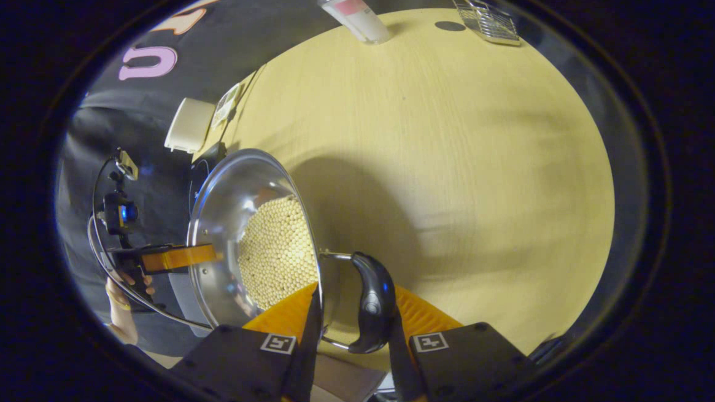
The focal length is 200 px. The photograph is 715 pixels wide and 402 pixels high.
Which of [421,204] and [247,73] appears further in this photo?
[247,73]

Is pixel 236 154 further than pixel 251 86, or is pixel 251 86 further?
pixel 251 86

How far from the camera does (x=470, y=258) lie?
0.164 m

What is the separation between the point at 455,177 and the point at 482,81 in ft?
0.497

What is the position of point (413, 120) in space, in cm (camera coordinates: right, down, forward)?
(6.6, -10.6, 20.4)

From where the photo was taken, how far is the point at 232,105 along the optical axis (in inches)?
17.57

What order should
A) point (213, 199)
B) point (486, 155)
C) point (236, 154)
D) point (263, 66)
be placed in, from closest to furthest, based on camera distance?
point (486, 155)
point (236, 154)
point (213, 199)
point (263, 66)

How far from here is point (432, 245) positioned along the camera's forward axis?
184 millimetres

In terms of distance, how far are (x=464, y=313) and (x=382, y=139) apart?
0.244 meters

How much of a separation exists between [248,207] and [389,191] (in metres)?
0.213

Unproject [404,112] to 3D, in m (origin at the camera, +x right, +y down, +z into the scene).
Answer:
(0.057, -0.121, 0.211)

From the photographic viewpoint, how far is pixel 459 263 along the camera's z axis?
0.551 feet

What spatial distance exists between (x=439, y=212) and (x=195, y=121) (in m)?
0.848

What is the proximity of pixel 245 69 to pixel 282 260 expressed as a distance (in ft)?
2.200

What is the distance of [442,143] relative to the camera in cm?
18.8

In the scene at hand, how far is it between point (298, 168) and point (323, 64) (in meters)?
0.248

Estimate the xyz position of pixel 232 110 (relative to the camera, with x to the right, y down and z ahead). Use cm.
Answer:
(-33.1, -28.0, 39.7)

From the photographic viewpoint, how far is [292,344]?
0.057 meters

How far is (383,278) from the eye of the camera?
105mm

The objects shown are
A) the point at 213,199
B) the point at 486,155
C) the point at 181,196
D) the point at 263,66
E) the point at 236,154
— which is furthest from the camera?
the point at 181,196

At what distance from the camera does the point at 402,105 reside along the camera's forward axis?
0.212 metres

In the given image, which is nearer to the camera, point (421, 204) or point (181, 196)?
point (421, 204)

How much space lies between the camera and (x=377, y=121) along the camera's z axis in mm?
227
